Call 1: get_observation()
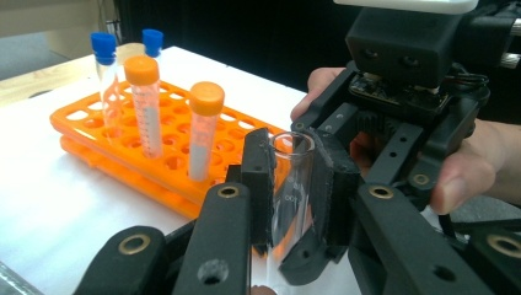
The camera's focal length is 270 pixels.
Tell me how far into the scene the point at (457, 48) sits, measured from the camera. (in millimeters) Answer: The camera is 108 mm from the point at (457, 48).
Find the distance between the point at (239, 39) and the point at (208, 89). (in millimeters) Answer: Best guess: 1060 mm.
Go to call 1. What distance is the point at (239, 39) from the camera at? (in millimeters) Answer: Roughly 1129 mm.
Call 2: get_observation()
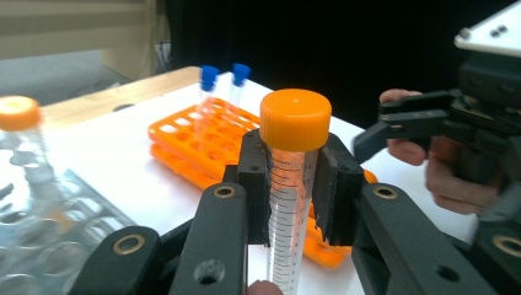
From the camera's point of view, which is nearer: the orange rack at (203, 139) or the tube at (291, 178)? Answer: That's the tube.
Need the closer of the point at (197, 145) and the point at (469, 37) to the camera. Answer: That would be the point at (469, 37).
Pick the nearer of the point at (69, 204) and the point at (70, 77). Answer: It's the point at (69, 204).
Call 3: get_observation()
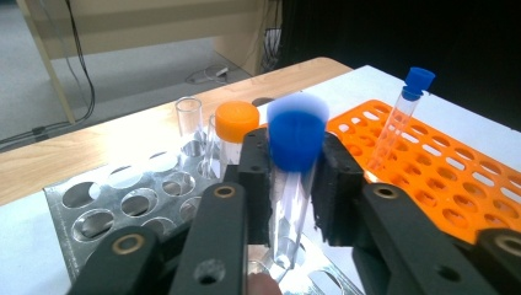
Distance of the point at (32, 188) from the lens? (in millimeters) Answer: 254 mm, roughly.
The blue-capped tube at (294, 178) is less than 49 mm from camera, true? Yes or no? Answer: No.
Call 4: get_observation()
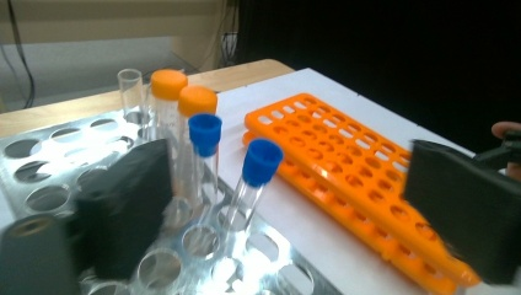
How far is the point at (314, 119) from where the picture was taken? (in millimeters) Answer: Roughly 314 mm.
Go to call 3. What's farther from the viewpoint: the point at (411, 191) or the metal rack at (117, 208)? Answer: My answer is the point at (411, 191).
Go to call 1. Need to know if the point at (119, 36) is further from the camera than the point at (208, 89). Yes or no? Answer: Yes.
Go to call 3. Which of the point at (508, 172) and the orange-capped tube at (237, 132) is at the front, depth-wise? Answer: Should be the orange-capped tube at (237, 132).
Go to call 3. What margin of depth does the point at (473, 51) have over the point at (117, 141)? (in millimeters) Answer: About 534 mm further away.
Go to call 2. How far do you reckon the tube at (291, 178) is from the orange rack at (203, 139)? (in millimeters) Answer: 211 mm
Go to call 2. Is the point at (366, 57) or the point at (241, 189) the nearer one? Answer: It's the point at (241, 189).
